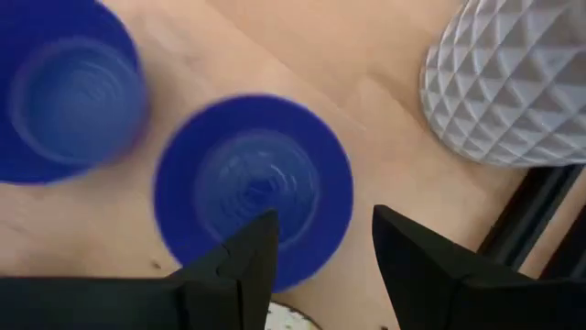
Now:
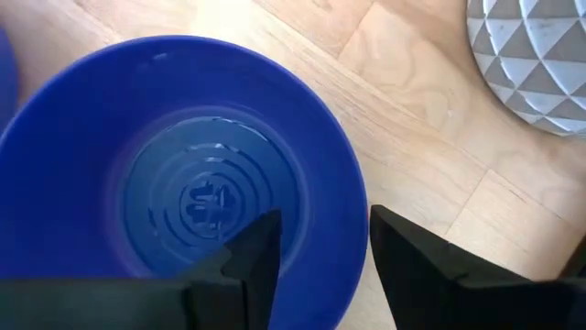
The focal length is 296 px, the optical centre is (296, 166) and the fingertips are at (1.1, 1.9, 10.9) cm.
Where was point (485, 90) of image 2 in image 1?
[430, 132]
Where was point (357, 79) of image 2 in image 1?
[352, 120]
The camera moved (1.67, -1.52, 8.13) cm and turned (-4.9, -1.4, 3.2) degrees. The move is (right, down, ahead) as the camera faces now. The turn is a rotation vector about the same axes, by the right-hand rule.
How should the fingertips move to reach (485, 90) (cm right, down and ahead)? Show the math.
In image 1: (430, 132)
Lens distortion: small
Without the rotation = (430, 132) rotated by (4.9, 1.4, -3.2) degrees = (438, 98)
Parallax in x = 438 - 485 = -47 px
Pixels from centre = 438 - 296 = 142 px
Depth = (focal length * move right - pixels from centre * move ahead) / parallax = (296 * 1.67 - 142 * 8.13) / (-47) = (494.32 - 1154.46) / (-47) = -660.14 / (-47) = 14.0 cm
Right of the camera: about 9.1 cm
Down from the camera: about -3.7 cm
From the fingertips = (right, down, depth) - fingertips = (9.1, -3.7, 14.0) - (1.1, 1.9, 10.9) = (8.0, -5.6, 3.1) cm
Between the fingers? no
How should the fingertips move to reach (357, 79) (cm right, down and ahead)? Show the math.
In image 1: (352, 120)
Lens distortion: small, but the point shifts too little to triangulate reliably
Depth by eye: about 14.1 cm
Right of the camera = (x - centre x) * depth / focal length = (357 - 296) * 14.1 / 296 = 2.9 cm
Down from the camera = (y - centre y) * depth / focal length = (79 - 166) * 14.1 / 296 = -4.1 cm
From the fingertips = (right, down, depth) - fingertips = (2.9, -4.1, 14.1) - (1.1, 1.9, 10.9) = (1.8, -6.0, 3.2) cm
Between the fingers? no
